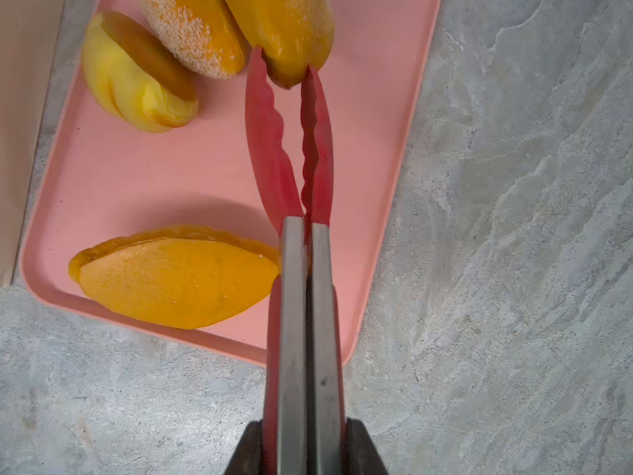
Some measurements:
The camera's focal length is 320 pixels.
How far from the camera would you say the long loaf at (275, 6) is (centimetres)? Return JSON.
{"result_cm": 14.6}
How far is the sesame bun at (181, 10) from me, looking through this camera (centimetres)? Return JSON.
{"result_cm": 21.9}
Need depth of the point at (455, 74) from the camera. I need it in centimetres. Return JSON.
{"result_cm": 29.8}
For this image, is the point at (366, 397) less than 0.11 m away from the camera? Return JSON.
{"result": false}
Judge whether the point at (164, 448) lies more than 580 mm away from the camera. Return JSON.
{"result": false}
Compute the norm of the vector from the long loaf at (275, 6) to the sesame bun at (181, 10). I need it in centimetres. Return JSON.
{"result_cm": 11.1}
